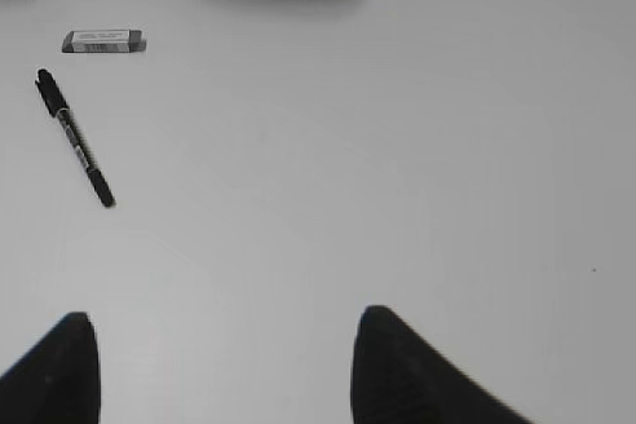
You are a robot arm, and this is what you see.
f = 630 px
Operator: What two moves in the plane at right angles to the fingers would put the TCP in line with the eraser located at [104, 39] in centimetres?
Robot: The offset is 8.8 centimeters to the left and 0.2 centimeters up.
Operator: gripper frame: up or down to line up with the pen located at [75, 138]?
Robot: In gripper coordinates, the vertical direction toward the pen located at [75, 138] is down.
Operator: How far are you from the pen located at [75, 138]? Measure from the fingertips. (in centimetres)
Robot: 34.7 centimeters, roughly.
